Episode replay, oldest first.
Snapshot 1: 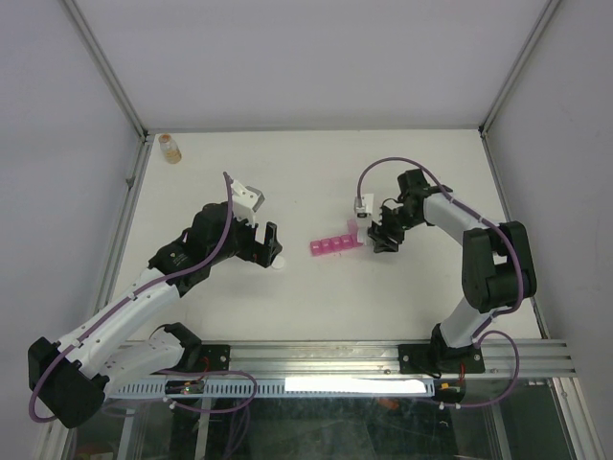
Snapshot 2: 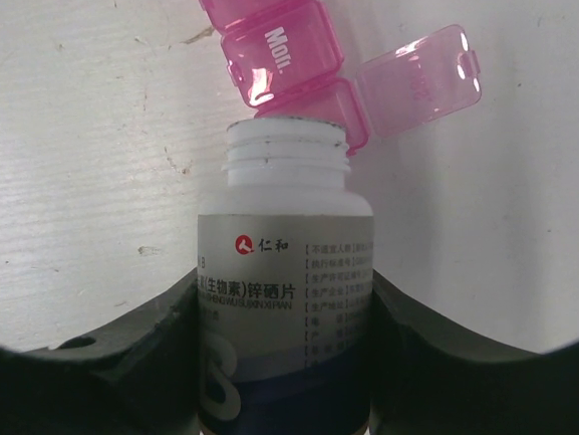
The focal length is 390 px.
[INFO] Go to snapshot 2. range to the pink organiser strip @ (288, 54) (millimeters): 140
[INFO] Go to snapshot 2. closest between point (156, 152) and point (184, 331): point (184, 331)
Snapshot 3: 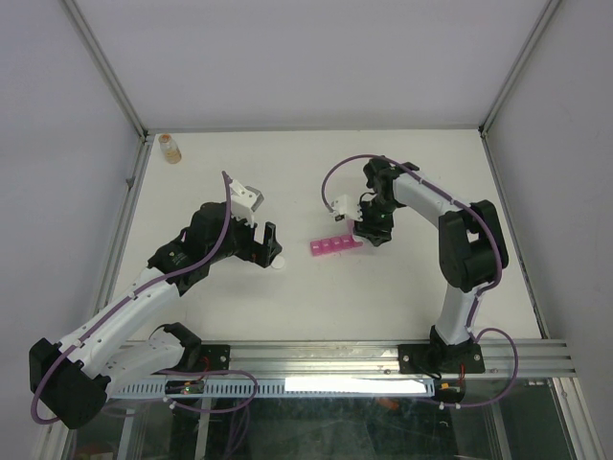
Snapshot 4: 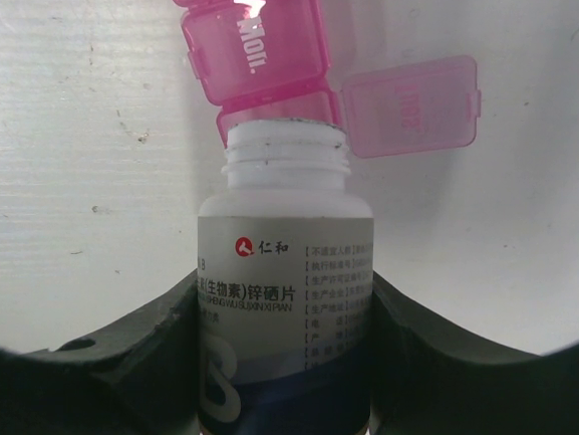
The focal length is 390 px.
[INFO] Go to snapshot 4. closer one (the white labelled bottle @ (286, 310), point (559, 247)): white labelled bottle @ (286, 310)
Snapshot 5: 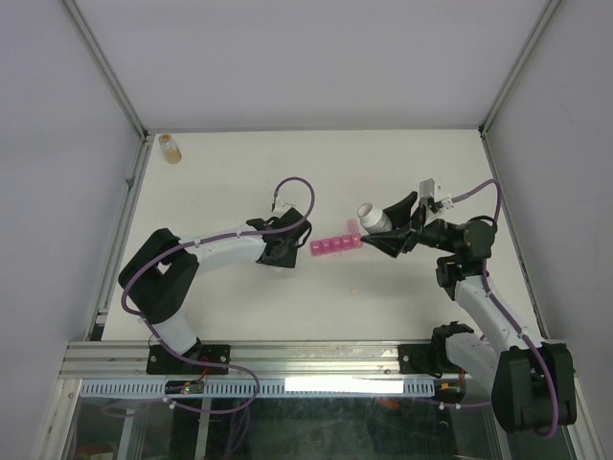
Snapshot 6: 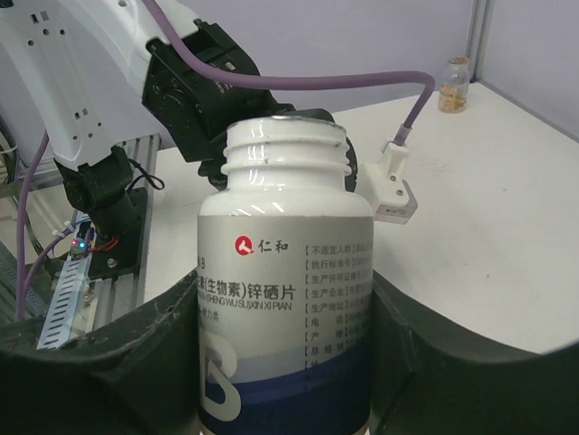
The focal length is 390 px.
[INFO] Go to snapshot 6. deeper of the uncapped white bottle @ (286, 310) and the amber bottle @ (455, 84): amber bottle
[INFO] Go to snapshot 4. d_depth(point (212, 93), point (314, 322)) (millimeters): 29
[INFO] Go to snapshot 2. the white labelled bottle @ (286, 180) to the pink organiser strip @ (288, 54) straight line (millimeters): 65
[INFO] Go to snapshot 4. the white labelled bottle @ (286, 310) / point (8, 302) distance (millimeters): 190
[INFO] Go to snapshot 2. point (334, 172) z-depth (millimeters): 103
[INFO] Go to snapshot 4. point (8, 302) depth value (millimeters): 206
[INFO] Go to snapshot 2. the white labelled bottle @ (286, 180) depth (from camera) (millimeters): 98
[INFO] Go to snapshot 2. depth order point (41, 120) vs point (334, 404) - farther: point (41, 120)
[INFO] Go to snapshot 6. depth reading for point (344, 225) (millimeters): 96
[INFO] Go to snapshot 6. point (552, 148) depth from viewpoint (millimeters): 630
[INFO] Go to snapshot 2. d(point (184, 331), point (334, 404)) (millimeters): 42
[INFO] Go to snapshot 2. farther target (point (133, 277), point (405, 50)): point (133, 277)
